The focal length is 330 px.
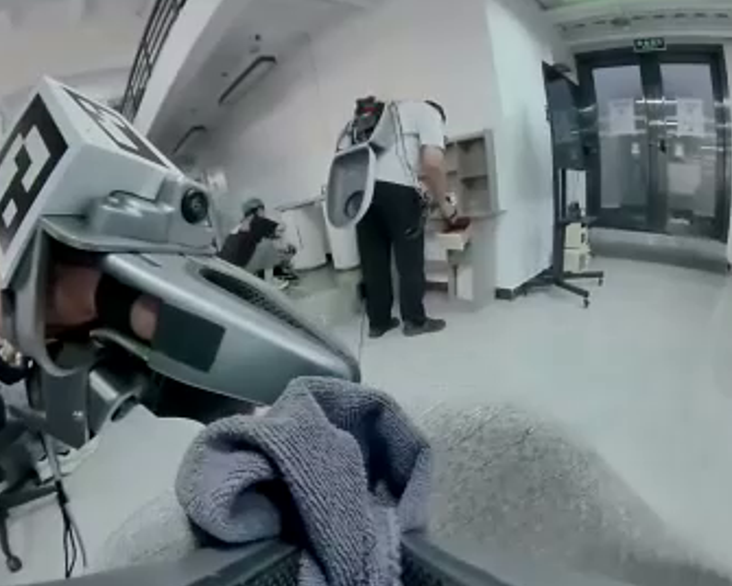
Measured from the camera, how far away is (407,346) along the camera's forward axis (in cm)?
215.8

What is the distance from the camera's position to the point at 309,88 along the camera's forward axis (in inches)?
142.31

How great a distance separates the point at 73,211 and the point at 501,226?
9.129 ft

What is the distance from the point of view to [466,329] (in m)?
2.29

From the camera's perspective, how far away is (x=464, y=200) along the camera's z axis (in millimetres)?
2703

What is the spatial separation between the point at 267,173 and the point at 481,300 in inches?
134.52

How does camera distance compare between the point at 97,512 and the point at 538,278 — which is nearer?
the point at 97,512

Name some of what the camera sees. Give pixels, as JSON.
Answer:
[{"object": "blue-grey knitted cloth", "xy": [311, 462]}]

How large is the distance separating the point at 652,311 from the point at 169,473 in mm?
3293

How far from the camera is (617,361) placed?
1.55 meters

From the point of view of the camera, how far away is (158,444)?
1402mm

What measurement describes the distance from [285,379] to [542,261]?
3501 millimetres

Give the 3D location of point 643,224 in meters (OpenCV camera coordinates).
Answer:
(3.640, -1.082, 3.781)

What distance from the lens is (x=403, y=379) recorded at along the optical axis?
5.736 ft

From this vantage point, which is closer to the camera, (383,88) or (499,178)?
(499,178)

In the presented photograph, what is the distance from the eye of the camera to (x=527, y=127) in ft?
8.77

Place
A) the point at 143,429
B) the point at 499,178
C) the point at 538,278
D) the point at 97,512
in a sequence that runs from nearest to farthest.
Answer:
the point at 97,512, the point at 143,429, the point at 499,178, the point at 538,278

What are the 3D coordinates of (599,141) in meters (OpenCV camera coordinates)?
(3.119, -2.188, 3.990)
